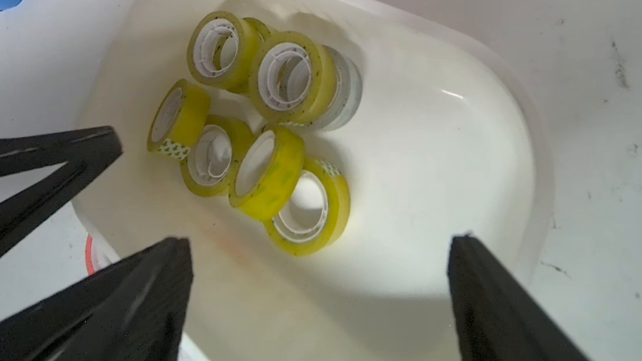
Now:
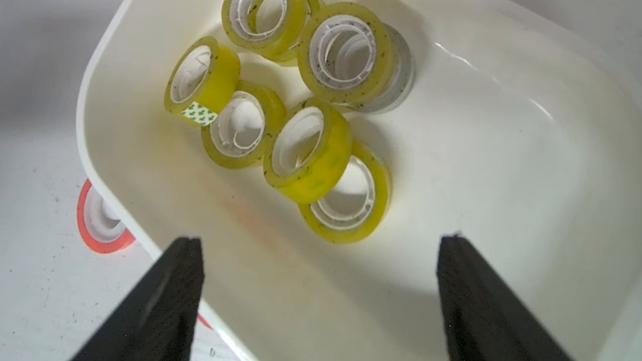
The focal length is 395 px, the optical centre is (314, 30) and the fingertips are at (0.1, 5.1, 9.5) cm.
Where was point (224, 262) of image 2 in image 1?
[206, 285]
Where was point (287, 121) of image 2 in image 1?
[250, 146]
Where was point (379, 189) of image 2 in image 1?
[332, 199]
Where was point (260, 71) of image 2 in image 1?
[229, 105]
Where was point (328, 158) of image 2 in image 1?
[278, 174]
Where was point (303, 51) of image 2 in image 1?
[253, 80]
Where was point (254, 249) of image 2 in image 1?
[233, 271]
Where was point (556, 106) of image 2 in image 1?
[482, 100]
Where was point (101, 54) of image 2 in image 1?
[84, 103]
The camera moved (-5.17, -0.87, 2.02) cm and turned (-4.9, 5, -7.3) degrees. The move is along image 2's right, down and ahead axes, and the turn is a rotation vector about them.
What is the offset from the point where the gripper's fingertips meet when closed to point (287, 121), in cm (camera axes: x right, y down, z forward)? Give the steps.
Match in image 1: (250, 146)
Lens distortion: small
Without the rotation = (250, 146) rotated by (4.9, -5, 7.3) degrees = (204, 101)
Disparity in x = 204 − 287 = -83 px
Pixels from centre = 204 − 314 = -110 px
Depth = (focal length × move right − pixels from centre × move ahead) / disparity = (395 × (-5.17) − (-110) × 2.02) / (-83) = (-2042.15 − (-222.2)) / (-83) = -1819.95 / (-83) = 21.9 cm
Right of the camera ≈ -1.5 cm
Down from the camera ≈ 4.7 cm
Offset = (right, down, depth) − fingertips = (-1.5, 4.7, 21.9) − (0.1, 5.1, 9.5) = (-1.6, -0.4, 12.4) cm
Would the fingertips close on that exact spot? no
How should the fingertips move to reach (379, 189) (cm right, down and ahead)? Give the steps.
Match in image 1: (332, 199)
Lens distortion: small
Without the rotation = (332, 199) rotated by (4.9, -5, 7.3) degrees = (279, 159)
Disparity in x = 279 − 379 = -100 px
Pixels from centre = 279 − 314 = -35 px
Depth = (focal length × move right − pixels from centre × move ahead) / disparity = (395 × (-5.17) − (-35) × 2.02) / (-100) = (-2042.15 − (-70.7)) / (-100) = -1971.45 / (-100) = 19.7 cm
Right of the camera ≈ 3.2 cm
Down from the camera ≈ 7.4 cm
Offset = (right, down, depth) − fingertips = (3.2, 7.4, 19.7) − (0.1, 5.1, 9.5) = (3.1, 2.3, 10.2) cm
Would the fingertips close on that exact spot? no
